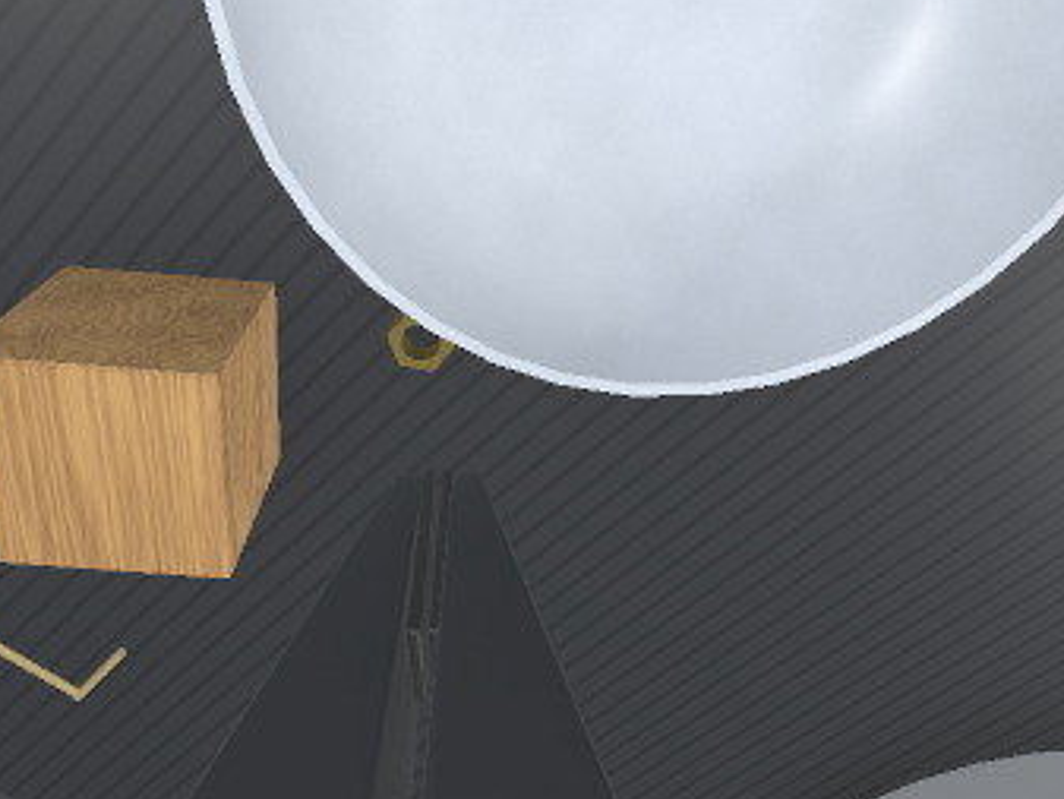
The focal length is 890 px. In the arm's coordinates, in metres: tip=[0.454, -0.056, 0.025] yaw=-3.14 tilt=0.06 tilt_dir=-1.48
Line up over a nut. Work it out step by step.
Nut: pixel (415, 352)
Spot straight below the gripper: (467, 243)
Gap right in the picture ≈ -0.017 m
Gap up in the picture ≈ -0.038 m
Picture right, in the arm's axes = (cos(yaw), sin(yaw)) = (cos(-3.14), sin(-3.14)) = (-1.000, -0.002)
Picture up, in the arm's axes = (-sin(yaw), cos(yaw)) = (0.002, -1.000)
Move = gap right × picture right + gap up × picture up = -0.017 × (-1.000, -0.002) + (-0.038) × (0.002, -1.000) = (0.017, 0.038) m
Goal = tip + move = (0.454, -0.056) + (0.017, 0.038) = (0.471, -0.018) m
Distance to move = √(0.017² + 0.038²) = 0.042 m
Lined up to begin with (within 0.02 m)? 0.042 ≥ 0.02, so no
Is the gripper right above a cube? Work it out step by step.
Cube: pixel (127, 421)
Spot straight below the gripper: (467, 243)
Gap right in the picture ≈ -0.076 m
Gap up in the picture ≈ -0.028 m
Picture right, in the arm's axes = (cos(yaw), sin(yaw)) = (cos(-3.14), sin(-3.14)) = (-1.000, -0.002)
Picture up, in the arm's axes = (-sin(yaw), cos(yaw)) = (0.002, -1.000)
Move = gap right × picture right + gap up × picture up = -0.076 × (-1.000, -0.002) + (-0.028) × (0.002, -1.000) = (0.076, 0.028) m
Goal = tip + move = (0.454, -0.056) + (0.076, 0.028) = (0.530, -0.028) m
Distance to move = √(0.076² + 0.028²) = 0.081 m
Lined up (within 0.02 m)? 0.081 ≥ 0.02, so no
